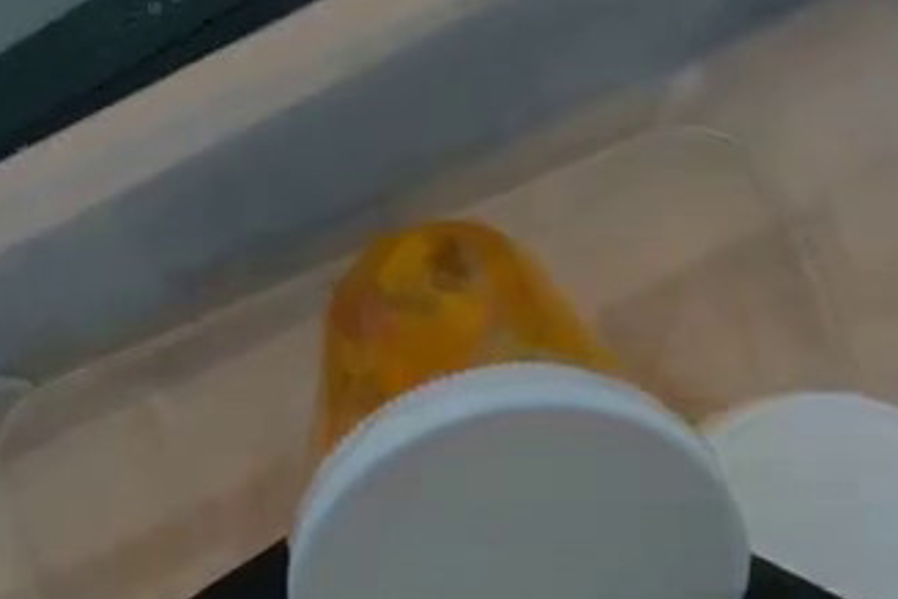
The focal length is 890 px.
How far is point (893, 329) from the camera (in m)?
0.166
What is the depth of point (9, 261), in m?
0.176
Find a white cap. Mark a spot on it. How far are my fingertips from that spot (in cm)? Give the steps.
Where the fingertips would meet: pixel (509, 586), depth ~ 11.0 cm
White cap: pixel (521, 562), depth ~ 8.1 cm
Ahead = object depth - fingertip depth = 8.1 - 11.0 = -2.9 cm
Right of the fingertips ~ -0.1 cm
Down from the fingertips ~ -0.7 cm
Total distance = sqrt(ahead**2 + right**2 + down**2) = sqrt((-2.9)**2 + (-0.1)**2 + (-0.7)**2) = 3.0 cm
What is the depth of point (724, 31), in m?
0.165
